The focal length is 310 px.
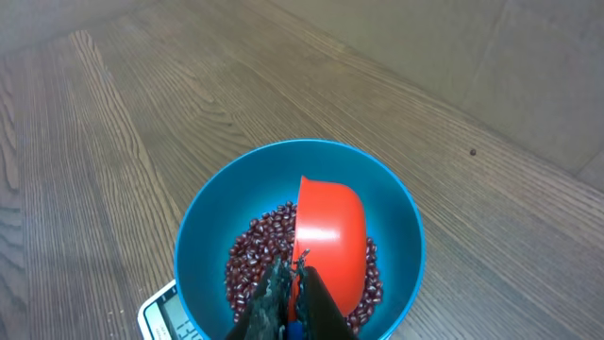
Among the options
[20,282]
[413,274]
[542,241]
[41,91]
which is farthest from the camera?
[41,91]

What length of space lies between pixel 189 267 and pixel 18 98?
0.58 m

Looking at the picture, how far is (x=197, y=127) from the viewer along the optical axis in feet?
1.46

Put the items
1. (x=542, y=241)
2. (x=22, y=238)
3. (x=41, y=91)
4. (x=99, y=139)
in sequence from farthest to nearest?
(x=41, y=91) > (x=99, y=139) > (x=22, y=238) > (x=542, y=241)

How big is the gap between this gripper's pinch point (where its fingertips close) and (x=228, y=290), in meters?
0.16

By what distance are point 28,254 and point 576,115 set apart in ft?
1.95

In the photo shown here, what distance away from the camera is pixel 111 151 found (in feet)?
1.42

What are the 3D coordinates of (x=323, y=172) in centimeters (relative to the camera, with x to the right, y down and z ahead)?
(2.1, 0.3, 27.4)

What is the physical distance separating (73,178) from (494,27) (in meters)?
0.54

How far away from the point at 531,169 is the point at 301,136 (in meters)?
0.27

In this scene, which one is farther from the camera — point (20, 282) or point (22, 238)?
point (22, 238)

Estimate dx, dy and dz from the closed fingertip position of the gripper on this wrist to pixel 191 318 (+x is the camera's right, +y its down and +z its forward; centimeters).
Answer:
(-6.3, 5.2, 8.2)

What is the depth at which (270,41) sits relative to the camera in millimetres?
587

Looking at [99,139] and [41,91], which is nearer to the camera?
[99,139]

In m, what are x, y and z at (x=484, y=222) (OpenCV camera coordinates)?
(0.187, 0.054, 0.308)

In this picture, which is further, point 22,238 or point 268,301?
point 22,238

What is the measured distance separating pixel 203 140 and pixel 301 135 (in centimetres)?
13.7

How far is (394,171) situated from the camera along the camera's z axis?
36.0 cm

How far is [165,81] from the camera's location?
533 mm

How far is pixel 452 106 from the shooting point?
418 mm

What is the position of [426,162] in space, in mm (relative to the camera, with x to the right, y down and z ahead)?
(150, -7, 364)

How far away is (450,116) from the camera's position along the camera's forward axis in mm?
409

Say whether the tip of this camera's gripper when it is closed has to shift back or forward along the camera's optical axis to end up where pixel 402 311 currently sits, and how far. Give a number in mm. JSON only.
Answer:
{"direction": "forward", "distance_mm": 73}

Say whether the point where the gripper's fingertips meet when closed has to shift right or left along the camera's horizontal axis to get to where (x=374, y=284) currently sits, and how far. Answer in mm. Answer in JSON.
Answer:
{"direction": "right", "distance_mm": 56}

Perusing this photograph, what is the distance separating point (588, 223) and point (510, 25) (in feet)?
0.69

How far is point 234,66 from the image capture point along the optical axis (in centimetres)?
54.2

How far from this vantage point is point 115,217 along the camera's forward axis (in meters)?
0.36
